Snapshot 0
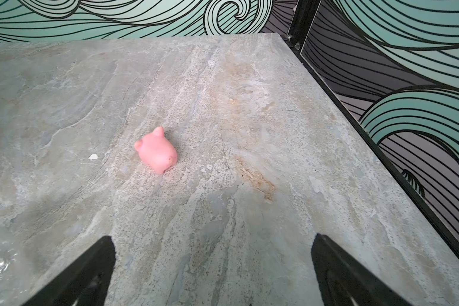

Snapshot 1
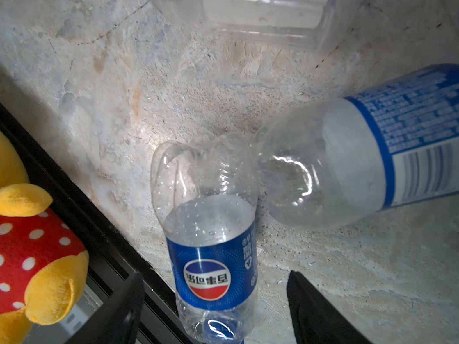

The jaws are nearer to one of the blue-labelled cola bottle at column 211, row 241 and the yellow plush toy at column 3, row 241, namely the blue-labelled cola bottle.
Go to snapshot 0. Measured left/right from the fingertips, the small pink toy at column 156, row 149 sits 51 mm left.
